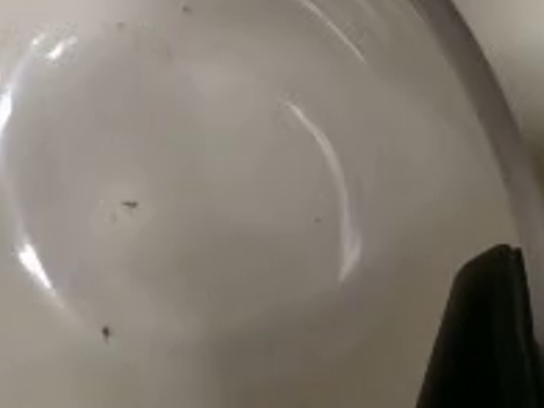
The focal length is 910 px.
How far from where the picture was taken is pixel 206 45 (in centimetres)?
18.2

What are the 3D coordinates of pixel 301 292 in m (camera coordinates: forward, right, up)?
(0.188, 0.007, -0.018)

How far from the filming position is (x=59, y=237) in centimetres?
20.5

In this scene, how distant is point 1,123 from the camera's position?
0.656 feet

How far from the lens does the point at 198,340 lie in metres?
0.200

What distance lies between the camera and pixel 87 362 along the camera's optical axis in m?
0.205

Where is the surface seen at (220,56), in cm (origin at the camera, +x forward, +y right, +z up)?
(18.2, -0.8, 2.7)

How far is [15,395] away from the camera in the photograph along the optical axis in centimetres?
20.1

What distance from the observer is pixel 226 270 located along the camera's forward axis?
195 mm

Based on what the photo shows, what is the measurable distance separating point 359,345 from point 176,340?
0.044 meters

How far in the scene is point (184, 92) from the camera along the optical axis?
0.616ft

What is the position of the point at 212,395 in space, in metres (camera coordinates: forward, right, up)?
(0.197, -0.012, -0.041)

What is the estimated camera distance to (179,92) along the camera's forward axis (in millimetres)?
188
